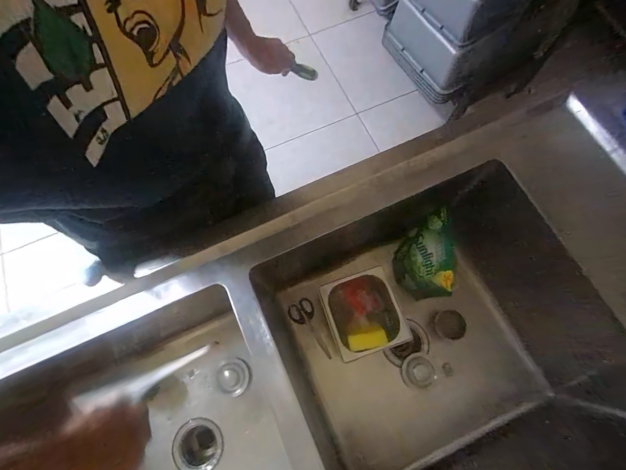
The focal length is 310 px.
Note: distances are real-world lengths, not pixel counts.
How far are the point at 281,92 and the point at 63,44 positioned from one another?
1.912m

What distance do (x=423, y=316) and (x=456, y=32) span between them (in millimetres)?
984

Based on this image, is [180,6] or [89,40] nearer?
[89,40]

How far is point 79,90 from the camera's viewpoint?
0.172 meters

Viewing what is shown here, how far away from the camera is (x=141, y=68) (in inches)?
7.63

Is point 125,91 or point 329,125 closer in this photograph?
point 125,91

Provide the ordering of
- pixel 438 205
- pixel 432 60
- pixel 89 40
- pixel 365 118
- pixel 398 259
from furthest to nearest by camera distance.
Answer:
pixel 365 118, pixel 432 60, pixel 398 259, pixel 438 205, pixel 89 40

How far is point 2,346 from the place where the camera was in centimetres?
46.4

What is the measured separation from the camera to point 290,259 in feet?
2.736

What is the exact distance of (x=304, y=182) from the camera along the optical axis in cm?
189.6

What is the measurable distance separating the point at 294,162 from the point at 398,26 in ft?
2.899

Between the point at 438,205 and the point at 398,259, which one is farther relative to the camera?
the point at 398,259

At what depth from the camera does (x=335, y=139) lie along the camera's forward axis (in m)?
1.786

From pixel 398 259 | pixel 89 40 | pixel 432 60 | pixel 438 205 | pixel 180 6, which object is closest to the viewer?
pixel 89 40

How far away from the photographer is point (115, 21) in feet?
0.537

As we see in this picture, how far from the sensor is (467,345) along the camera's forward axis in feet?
2.073

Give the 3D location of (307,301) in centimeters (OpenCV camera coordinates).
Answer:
(-1.3, 17.0, 79.5)

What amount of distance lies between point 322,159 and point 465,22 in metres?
0.957

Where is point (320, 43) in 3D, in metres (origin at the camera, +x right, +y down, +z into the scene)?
(0.045, -1.110, 1.795)

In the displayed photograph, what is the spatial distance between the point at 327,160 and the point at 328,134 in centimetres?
14.8

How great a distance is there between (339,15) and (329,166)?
0.864 m

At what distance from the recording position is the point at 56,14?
14.2 cm

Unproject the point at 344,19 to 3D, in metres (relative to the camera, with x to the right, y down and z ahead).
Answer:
(0.177, -1.232, 1.769)
